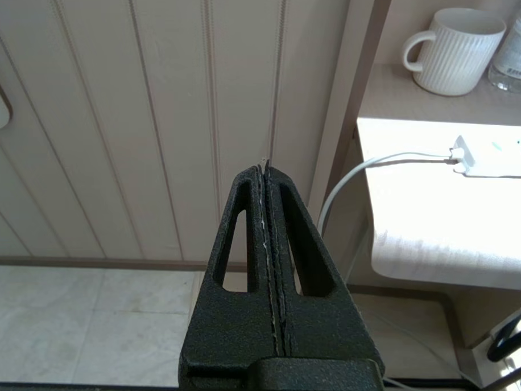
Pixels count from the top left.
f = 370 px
If I poke the power strip on its right side, will it slide toward the centre of the photo?
yes
Which half of a mirrored copy of this photo contains the mug, right or left?
left
Starting from the centre of the picture, which direction leads toward the mug, left or right?
right
To slip past the power strip without contact, should the gripper travel along the left or right part of the frame?
left
